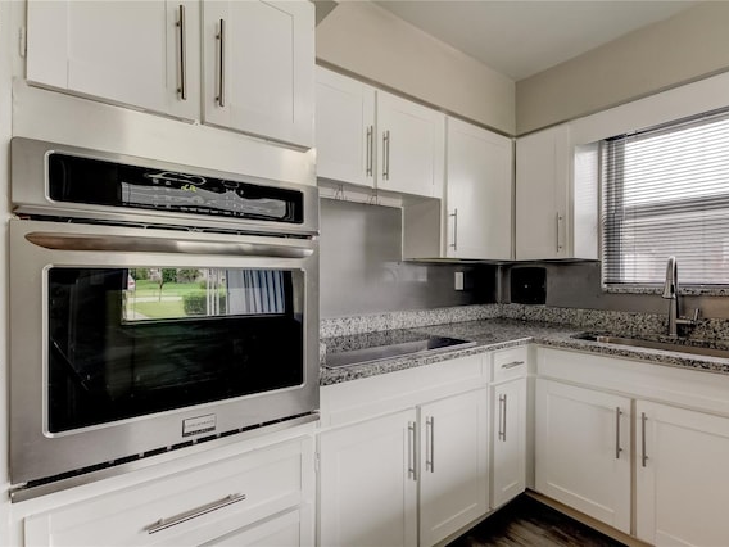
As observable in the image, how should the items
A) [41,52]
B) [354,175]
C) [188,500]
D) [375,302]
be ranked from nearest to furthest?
1. [41,52]
2. [188,500]
3. [354,175]
4. [375,302]

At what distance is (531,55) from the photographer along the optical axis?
2384mm

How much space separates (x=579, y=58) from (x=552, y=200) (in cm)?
88

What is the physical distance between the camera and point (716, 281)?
1942 mm

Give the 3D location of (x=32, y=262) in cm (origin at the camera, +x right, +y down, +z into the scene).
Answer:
(-69, -2, 87)

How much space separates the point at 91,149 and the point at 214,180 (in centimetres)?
27

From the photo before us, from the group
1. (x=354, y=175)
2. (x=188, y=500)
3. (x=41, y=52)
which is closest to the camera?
(x=41, y=52)

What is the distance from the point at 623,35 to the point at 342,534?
2.82m

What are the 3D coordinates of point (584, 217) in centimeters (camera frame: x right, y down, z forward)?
(133, -34, 235)

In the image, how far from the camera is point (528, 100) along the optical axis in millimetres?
2631

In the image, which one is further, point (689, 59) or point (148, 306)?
point (689, 59)

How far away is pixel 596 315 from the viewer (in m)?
2.40

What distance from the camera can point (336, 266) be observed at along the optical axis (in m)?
2.10

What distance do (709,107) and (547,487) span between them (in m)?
2.08

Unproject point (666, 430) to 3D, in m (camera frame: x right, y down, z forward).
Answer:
(1.28, 0.66, 1.63)

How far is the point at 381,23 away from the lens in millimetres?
1995

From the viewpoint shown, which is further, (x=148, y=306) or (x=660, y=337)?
(x=660, y=337)

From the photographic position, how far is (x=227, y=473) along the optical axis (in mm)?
1115

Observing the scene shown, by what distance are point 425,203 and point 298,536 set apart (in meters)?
1.66

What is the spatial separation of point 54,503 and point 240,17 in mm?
1295

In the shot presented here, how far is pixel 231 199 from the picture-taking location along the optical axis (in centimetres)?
111

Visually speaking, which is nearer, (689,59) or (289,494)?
(289,494)

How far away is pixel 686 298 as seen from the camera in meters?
2.04
